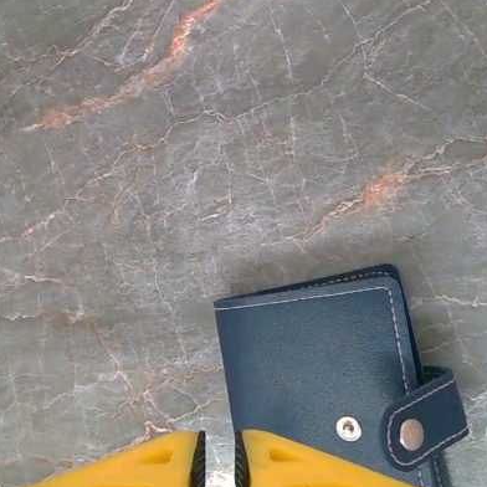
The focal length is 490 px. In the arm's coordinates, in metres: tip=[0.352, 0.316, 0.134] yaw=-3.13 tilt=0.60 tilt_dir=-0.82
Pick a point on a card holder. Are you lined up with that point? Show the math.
Card holder: at (326, 373)
Going straight down, the gripper lands at: (324, 363)
Gap right in the image ≈ 0.001 m
Gap up in the image ≈ -0.004 m
Image right, in the arm's axes = (cos(yaw), sin(yaw)) = (cos(-3.13), sin(-3.13)) = (-1.000, -0.012)
Image up, in the arm's axes = (-sin(yaw), cos(yaw)) = (0.012, -1.000)
Move = gap right * image right + gap up * image up = 0.001 * (-1.000, -0.012) + (-0.004) * (0.012, -1.000) = (-0.001, 0.004) m
Target = tip + move = (0.352, 0.316) + (-0.001, 0.004) = (0.351, 0.320) m
Length of the move = sqrt((-0.001)^2 + 0.004^2) = 0.004 m
Lined up (within 0.02 m)? 0.004 < 0.02, so yes
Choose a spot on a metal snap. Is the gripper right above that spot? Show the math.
Metal snap: at (410, 434)
Going straight down, the gripper lands at: (324, 363)
Gap right in the image ≈ 0.030 m
Gap up in the image ≈ -0.017 m
Image right, in the arm's axes = (cos(yaw), sin(yaw)) = (cos(-3.13), sin(-3.13)) = (-1.000, -0.012)
Image up, in the arm's axes = (-sin(yaw), cos(yaw)) = (0.012, -1.000)
Move = gap right * image right + gap up * image up = 0.030 * (-1.000, -0.012) + (-0.017) * (0.012, -1.000) = (-0.030, 0.017) m
Target = tip + move = (0.352, 0.316) + (-0.030, 0.017) = (0.322, 0.333) m
Length of the move = sqrt((-0.030)^2 + 0.017^2) = 0.034 m
Lined up (within 0.02 m)? 0.034 >= 0.02, so no
